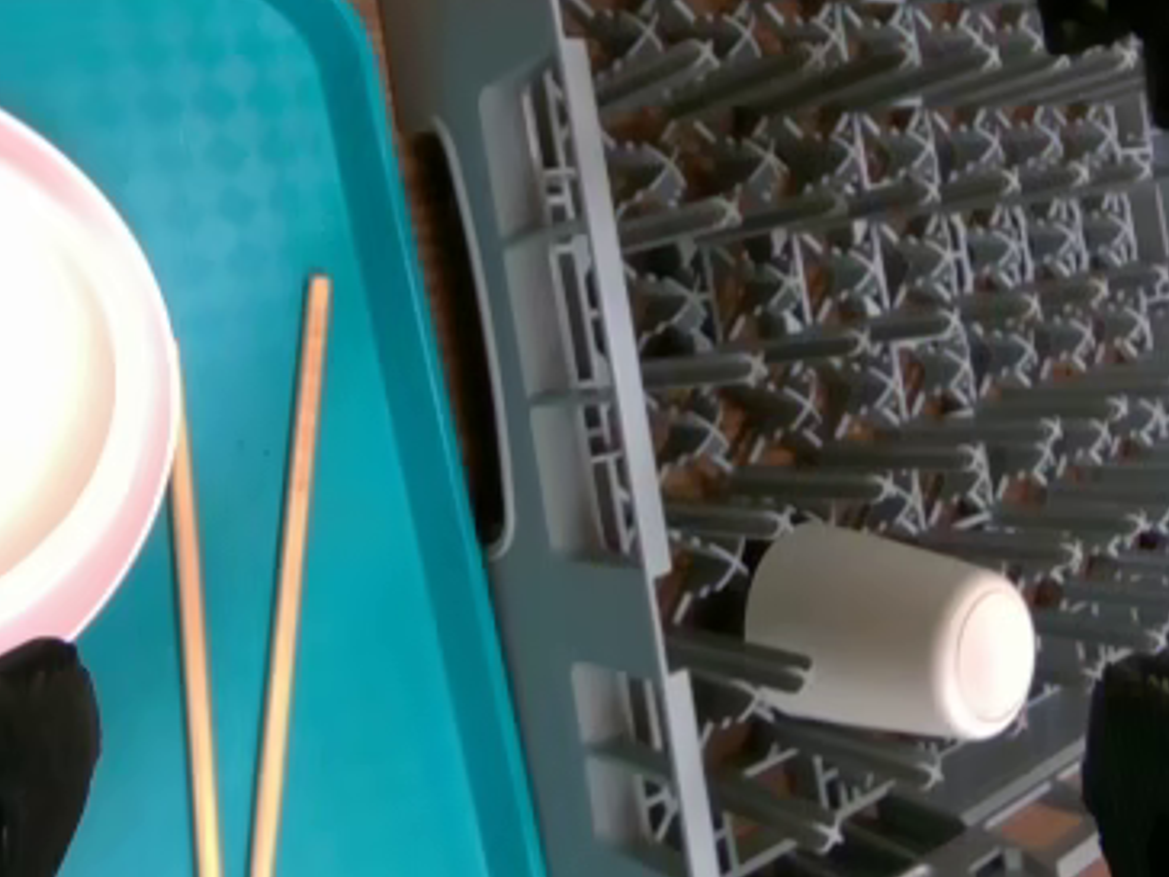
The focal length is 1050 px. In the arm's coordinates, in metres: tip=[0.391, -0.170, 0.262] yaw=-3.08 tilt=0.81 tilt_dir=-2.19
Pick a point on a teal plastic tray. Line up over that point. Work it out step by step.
Teal plastic tray: pixel (158, 40)
Where the gripper would land: (112, 535)
Gap right in the image ≈ 0.006 m
Gap up in the image ≈ 0.158 m
Image right, in the arm's axes = (cos(yaw), sin(yaw)) = (cos(-3.08), sin(-3.08)) = (-0.998, -0.062)
Image up, in the arm's axes = (-sin(yaw), cos(yaw)) = (0.062, -0.998)
Move = gap right · image right + gap up · image up = 0.006 · (-0.998, -0.062) + 0.158 · (0.062, -0.998) = (0.004, -0.158) m
New position = tip + move = (0.391, -0.170) + (0.004, -0.158) = (0.395, -0.328) m
Length of the move = √(0.004² + (-0.158)²) = 0.158 m
Lined up to begin with (within 0.02 m)? 0.158 ≥ 0.02, so no
